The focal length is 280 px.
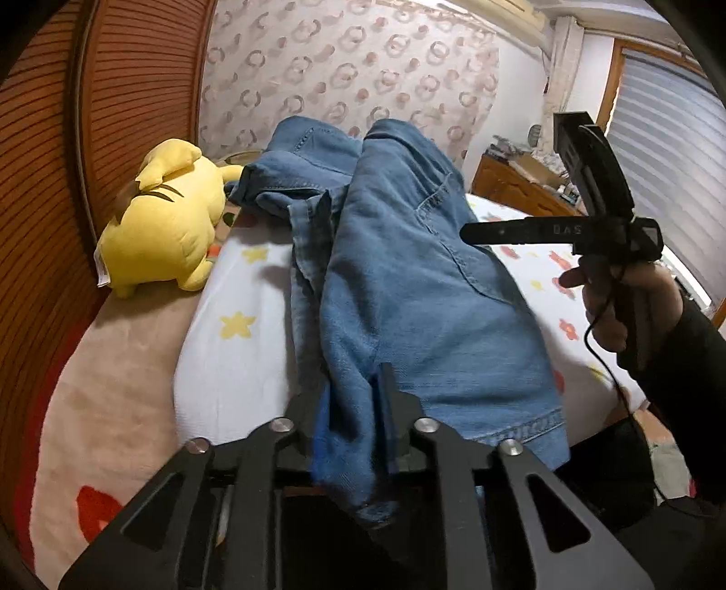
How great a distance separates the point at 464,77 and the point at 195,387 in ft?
7.72

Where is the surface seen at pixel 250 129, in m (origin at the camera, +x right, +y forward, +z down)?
(-0.750, 1.589, -1.231)

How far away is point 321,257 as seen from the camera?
188 mm

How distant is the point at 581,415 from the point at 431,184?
0.753ft

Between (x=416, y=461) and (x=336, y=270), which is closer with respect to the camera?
(x=416, y=461)

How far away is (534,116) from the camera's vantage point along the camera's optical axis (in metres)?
1.65

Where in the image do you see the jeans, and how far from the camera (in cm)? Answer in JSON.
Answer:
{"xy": [409, 272], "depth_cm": 15.6}

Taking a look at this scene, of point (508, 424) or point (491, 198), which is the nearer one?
point (508, 424)

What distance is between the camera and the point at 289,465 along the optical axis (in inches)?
2.58

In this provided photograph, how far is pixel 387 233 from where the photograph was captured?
15.9cm

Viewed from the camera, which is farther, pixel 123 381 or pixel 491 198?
pixel 491 198

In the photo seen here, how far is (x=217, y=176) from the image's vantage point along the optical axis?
0.55 m

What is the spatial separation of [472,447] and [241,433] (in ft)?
0.34

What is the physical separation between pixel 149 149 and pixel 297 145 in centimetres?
62.7

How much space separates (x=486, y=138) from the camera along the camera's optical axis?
1.82 meters

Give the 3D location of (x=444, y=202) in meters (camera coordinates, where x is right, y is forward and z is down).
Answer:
(0.069, 0.202, -0.080)

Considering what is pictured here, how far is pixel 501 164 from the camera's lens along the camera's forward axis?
5.718 feet

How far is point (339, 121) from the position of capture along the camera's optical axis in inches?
65.90
